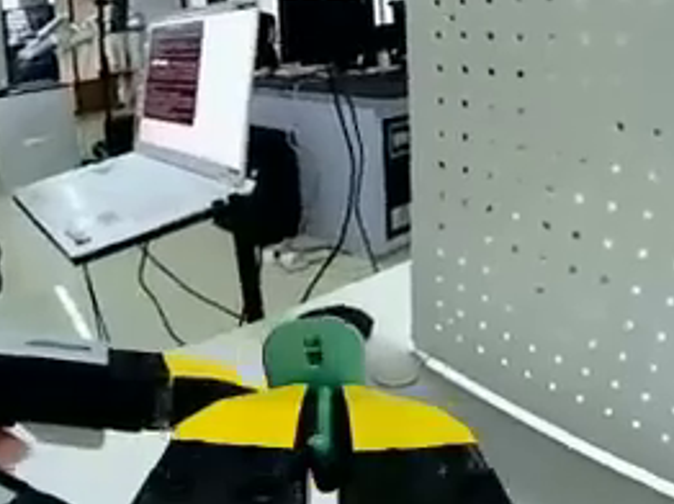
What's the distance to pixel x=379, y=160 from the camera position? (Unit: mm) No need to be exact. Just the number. 2415
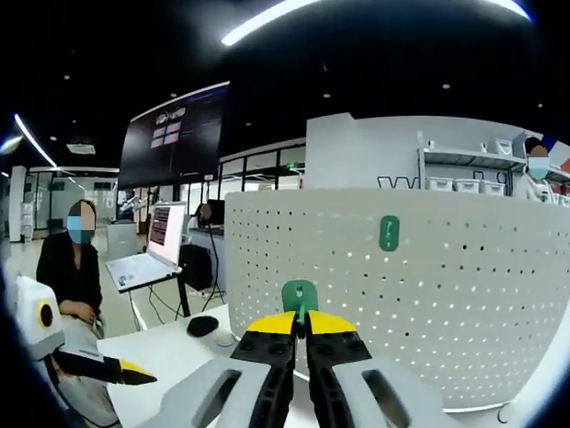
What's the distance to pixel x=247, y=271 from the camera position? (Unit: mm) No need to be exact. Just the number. 384
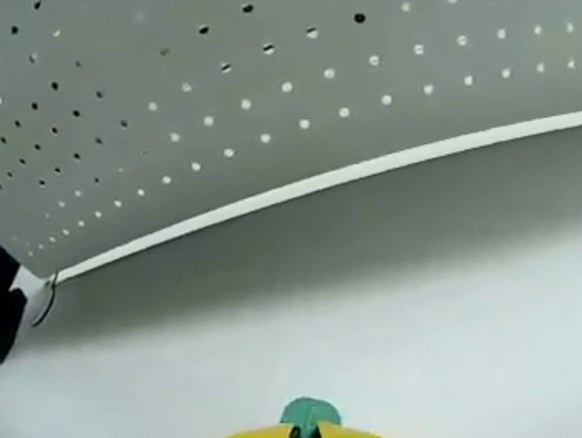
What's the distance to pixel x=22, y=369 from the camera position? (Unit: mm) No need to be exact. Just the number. 259
